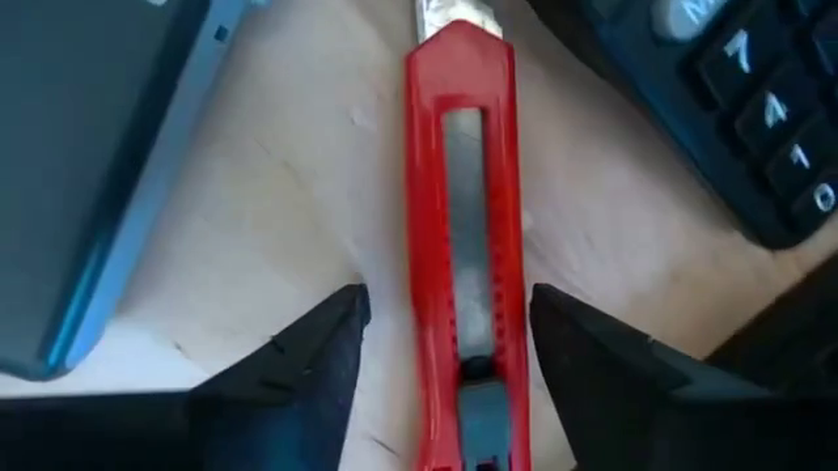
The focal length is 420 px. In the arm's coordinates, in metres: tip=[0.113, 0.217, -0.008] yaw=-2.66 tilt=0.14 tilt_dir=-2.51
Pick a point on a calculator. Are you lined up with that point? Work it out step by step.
Calculator: at (723, 64)
Spot straight below the gripper: (460, 308)
Offset right in the image ≈ 0.052 m
Offset up in the image ≈ 0.059 m
Image right, in the arm's axes = (cos(yaw), sin(yaw)) = (cos(-2.66), sin(-2.66)) = (-0.886, -0.463)
Image up, in the arm's axes = (-sin(yaw), cos(yaw)) = (0.463, -0.886)
Move = offset right × image right + offset up × image up = 0.052 × (-0.886, -0.463) + 0.059 × (0.463, -0.886) = (-0.019, -0.076) m
New position = tip + move = (0.113, 0.217) + (-0.019, -0.076) = (0.094, 0.141) m
Distance to move = √((-0.019)² + (-0.076)²) = 0.078 m
Lined up (within 0.02 m)? 0.078 ≥ 0.02, so no
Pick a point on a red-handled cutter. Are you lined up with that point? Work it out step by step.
Red-handled cutter: at (464, 194)
Spot straight below the gripper: (460, 308)
Offset right in the image ≈ 0.001 m
Offset up in the image ≈ 0.030 m
Image right, in the arm's axes = (cos(yaw), sin(yaw)) = (cos(-2.66), sin(-2.66)) = (-0.886, -0.463)
Image up, in the arm's axes = (-sin(yaw), cos(yaw)) = (0.463, -0.886)
Move = offset right × image right + offset up × image up = 0.001 × (-0.886, -0.463) + 0.030 × (0.463, -0.886) = (0.013, -0.027) m
New position = tip + move = (0.113, 0.217) + (0.013, -0.027) = (0.126, 0.190) m
Distance to move = √(0.013² + (-0.027)²) = 0.030 m
Lined up (within 0.02 m)? 0.030 ≥ 0.02, so no
